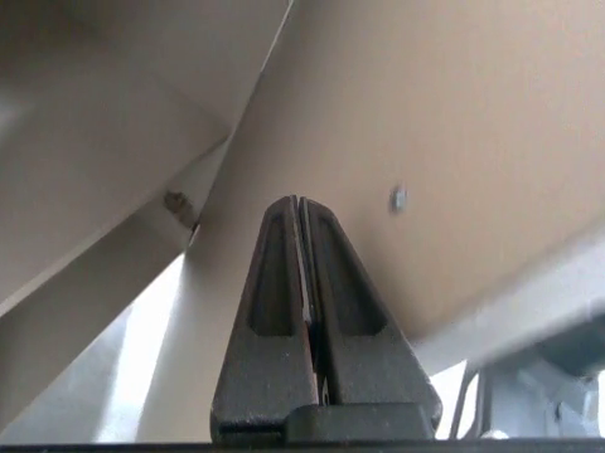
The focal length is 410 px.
Operator: What's the distance from my viewpoint to pixel (480, 339)?
Robot: 0.130 meters
Operator: Give me the range from the camera to pixel (91, 145).
Robot: 0.406 meters
Operator: What's the 3D distance pixel (242, 130) to pixel (14, 127)?
Robot: 0.238 meters
Operator: how much deeper in the frame is pixel (149, 306) than pixel (187, 64)
Robot: 0.221 meters
Operator: Please identify which of pixel (125, 50) and pixel (14, 127) is nearest the camera.
Robot: pixel (14, 127)
Operator: How far is pixel (242, 130) from where the picture was taken?
Robot: 0.492 meters
